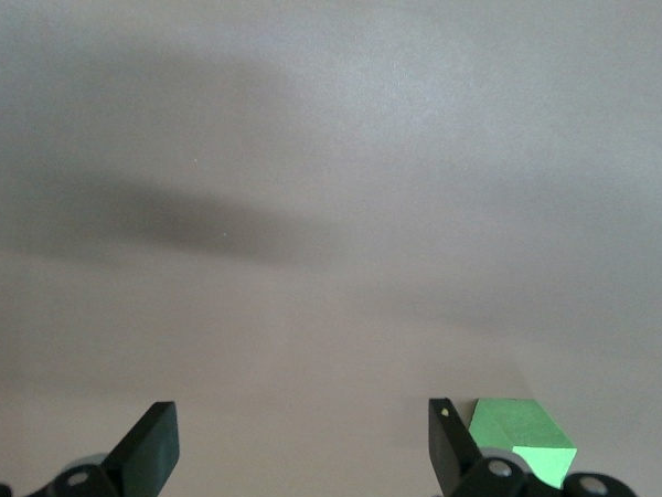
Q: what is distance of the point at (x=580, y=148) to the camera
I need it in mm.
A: 315 mm
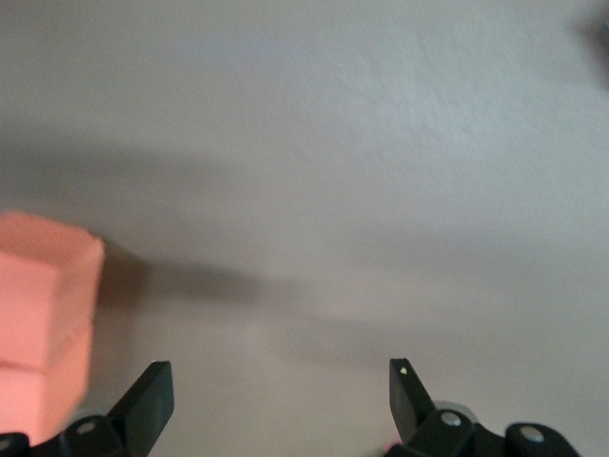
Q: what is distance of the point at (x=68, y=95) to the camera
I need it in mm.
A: 219 mm
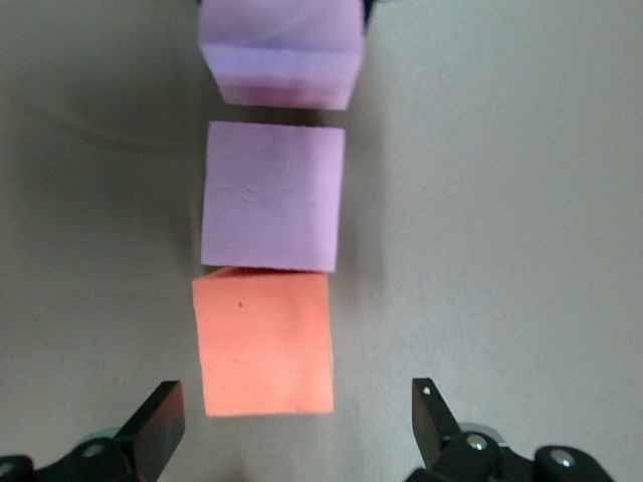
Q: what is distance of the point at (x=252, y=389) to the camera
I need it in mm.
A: 169 mm
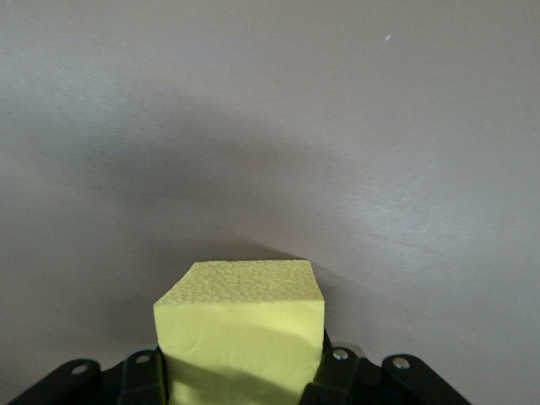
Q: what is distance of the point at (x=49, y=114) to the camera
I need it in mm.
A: 174 mm
